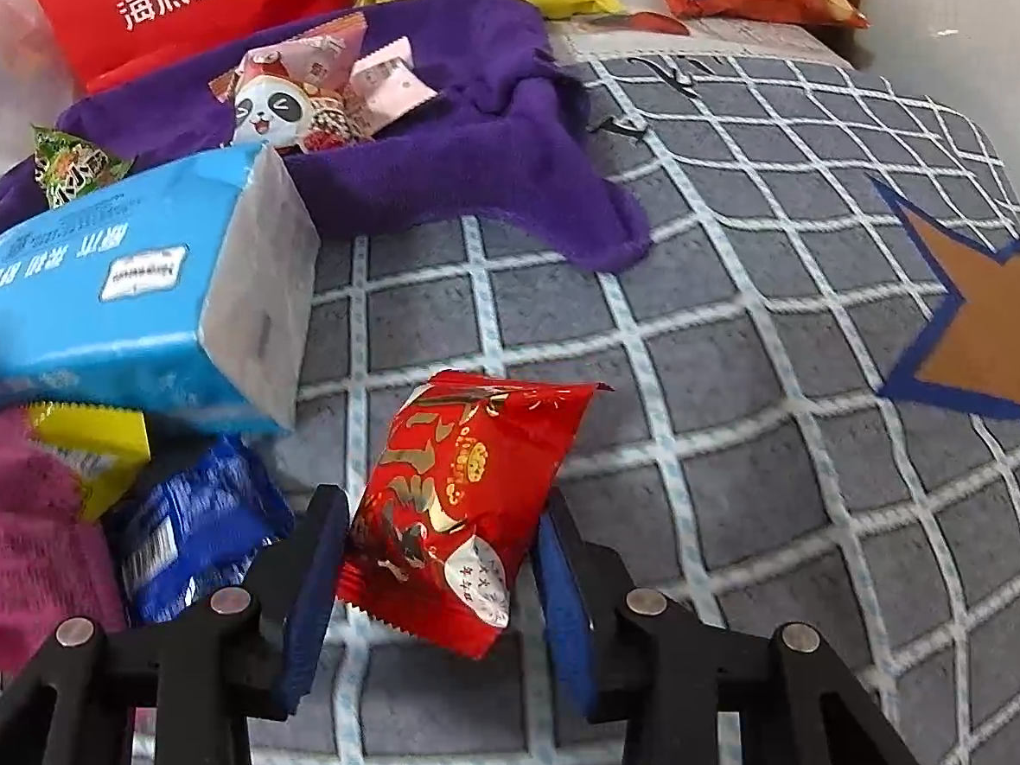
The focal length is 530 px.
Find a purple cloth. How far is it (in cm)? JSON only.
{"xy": [472, 157], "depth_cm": 17.1}
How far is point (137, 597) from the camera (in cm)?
11.8
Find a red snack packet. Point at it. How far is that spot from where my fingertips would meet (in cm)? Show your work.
Where the fingertips would meet: pixel (443, 512), depth ≈ 12.9 cm
Red snack packet: pixel (458, 513), depth ≈ 10.0 cm
Forward = object depth - fingertip depth = 10.0 - 12.9 = -2.9 cm
Right of the fingertips ≈ 0.3 cm
Down from the fingertips ≈ -0.8 cm
Distance = √(forward² + right² + down²) = √((-2.9)² + 0.3² + (-0.8)²) = 3.0 cm
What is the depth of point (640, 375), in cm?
14.6
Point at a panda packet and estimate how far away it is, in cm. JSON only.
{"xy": [280, 101], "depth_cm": 19.5}
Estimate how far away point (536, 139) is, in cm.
16.4
